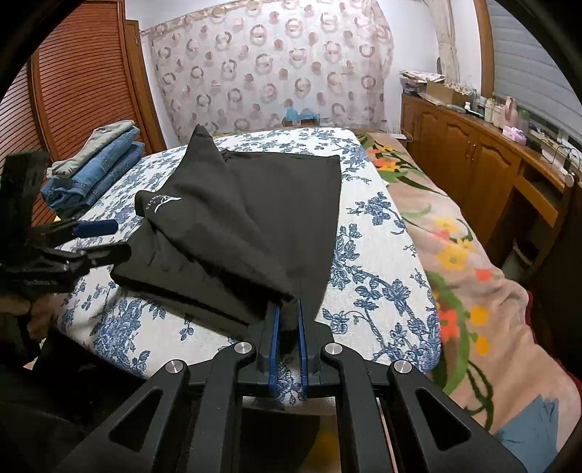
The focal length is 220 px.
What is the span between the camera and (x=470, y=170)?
0.98m

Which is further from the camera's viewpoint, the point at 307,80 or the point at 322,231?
the point at 307,80

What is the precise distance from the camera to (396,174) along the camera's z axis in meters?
0.79

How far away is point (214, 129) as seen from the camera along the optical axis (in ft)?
6.60

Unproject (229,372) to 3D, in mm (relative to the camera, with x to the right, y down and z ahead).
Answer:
(-19, 39, 70)

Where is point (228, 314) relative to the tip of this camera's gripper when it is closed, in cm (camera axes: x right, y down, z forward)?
(-3.9, 0.3, 2.0)

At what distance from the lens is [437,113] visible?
1170mm

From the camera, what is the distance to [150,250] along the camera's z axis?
0.600 ft

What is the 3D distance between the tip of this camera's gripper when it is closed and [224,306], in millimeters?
47

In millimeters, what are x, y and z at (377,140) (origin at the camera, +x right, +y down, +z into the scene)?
(518, -638, 1104)

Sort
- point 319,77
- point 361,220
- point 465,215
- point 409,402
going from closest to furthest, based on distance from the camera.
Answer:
point 409,402, point 361,220, point 465,215, point 319,77

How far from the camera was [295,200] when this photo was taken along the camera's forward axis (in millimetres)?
222

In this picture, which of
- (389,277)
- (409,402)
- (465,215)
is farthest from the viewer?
(465,215)

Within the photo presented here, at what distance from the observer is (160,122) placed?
1904mm

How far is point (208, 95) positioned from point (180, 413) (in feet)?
7.98

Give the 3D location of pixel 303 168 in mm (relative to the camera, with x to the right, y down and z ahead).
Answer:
(23, -106, 268)

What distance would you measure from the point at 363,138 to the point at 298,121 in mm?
907

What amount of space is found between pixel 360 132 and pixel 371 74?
3.057 ft

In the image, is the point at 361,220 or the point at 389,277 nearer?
the point at 389,277

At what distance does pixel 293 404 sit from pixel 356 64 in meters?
2.34

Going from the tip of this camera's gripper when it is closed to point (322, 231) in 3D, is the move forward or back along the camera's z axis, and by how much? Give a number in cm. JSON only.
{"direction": "forward", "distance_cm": 6.3}

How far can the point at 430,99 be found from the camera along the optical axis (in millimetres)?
1235

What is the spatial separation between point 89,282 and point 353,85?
229.3 centimetres

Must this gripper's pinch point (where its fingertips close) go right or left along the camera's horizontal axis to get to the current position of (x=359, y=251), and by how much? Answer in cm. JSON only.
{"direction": "right", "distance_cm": 5.9}

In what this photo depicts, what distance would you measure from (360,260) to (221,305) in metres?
0.11

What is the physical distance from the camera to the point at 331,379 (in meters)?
0.07

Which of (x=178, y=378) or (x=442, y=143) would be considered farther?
(x=442, y=143)
